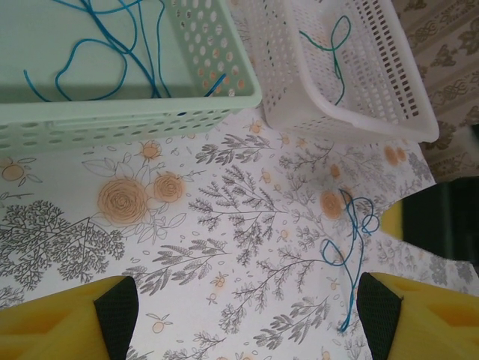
Check: the teal basket at (x=202, y=46) lies to the left of the end effector? Answer: Yep.
Seen from my wrist camera, is the teal basket at (x=202, y=46) above or below my line, and how far? Answer: 65 mm up.
How far left or right of the fingertips is the white basket at (x=385, y=104)? Answer: 217 mm to the right.
If the gripper moves 540 mm in the direction it points, is it still short of the teal basket at (x=202, y=46), or not? Answer: Nope.
